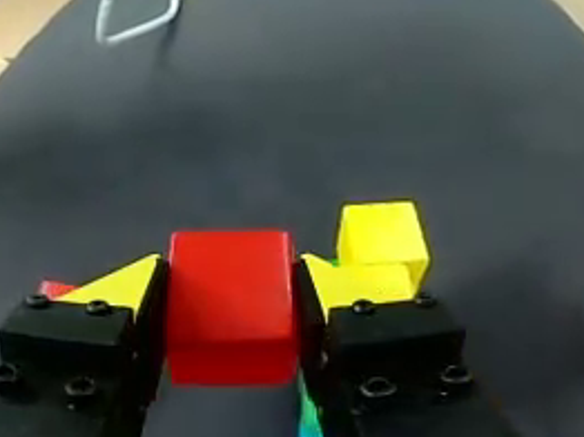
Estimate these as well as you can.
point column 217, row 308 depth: 98 mm
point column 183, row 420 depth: 217 mm
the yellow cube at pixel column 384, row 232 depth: 183 mm
